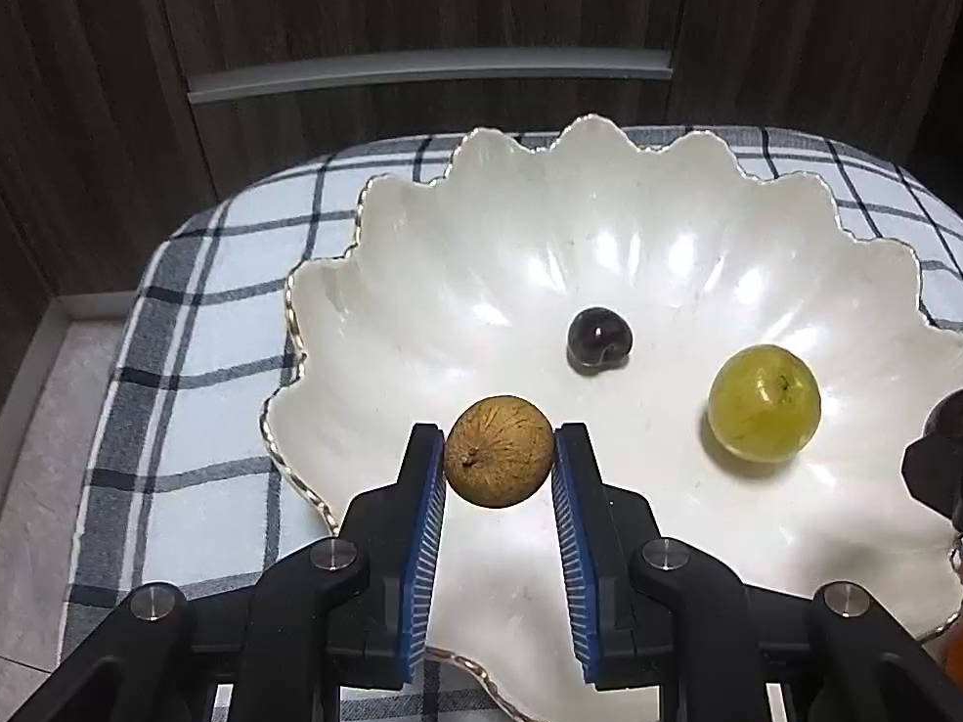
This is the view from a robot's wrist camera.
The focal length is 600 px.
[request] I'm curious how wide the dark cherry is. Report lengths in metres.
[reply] 0.03m
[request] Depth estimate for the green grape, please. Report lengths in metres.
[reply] 0.21m
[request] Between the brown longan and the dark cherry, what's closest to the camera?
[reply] the brown longan
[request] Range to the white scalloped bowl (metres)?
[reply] 0.27m
